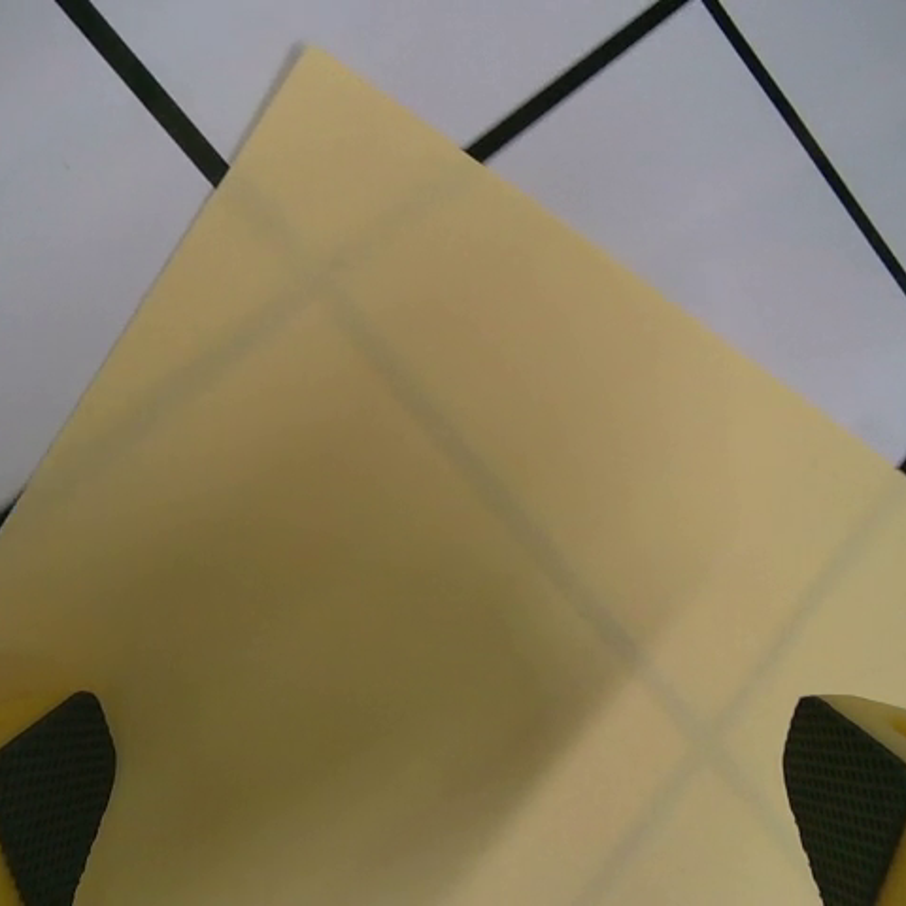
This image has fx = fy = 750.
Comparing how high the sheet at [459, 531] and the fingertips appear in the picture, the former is higher.
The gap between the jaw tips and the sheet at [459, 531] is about 32 millimetres.
